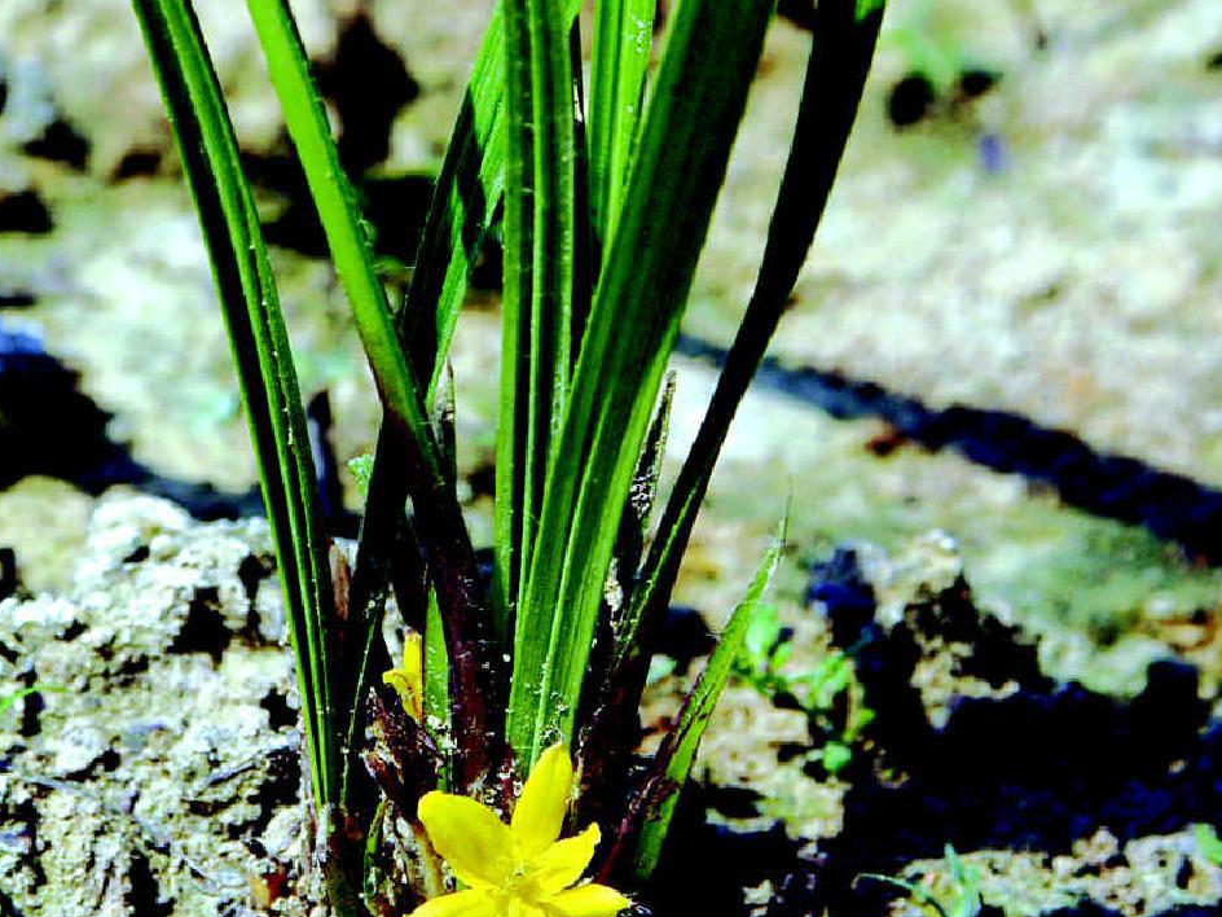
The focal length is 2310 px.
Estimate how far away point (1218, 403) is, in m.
0.347
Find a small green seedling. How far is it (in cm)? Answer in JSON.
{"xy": [952, 916], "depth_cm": 26.1}
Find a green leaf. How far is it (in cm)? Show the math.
Pixel: (700, 718)
Edge pixels: (633, 873), (779, 532)
Apparent span = sqrt((779 - 633)^2 + (873 - 532)^2) = 371 px
True span: about 3.5 cm
Distance = focal length * true span / apparent span = 2310 * 3.5 / 371 = 21.8 cm
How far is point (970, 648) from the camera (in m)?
0.290
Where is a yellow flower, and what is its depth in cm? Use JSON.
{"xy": [510, 871], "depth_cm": 20.7}
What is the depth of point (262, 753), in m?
0.254
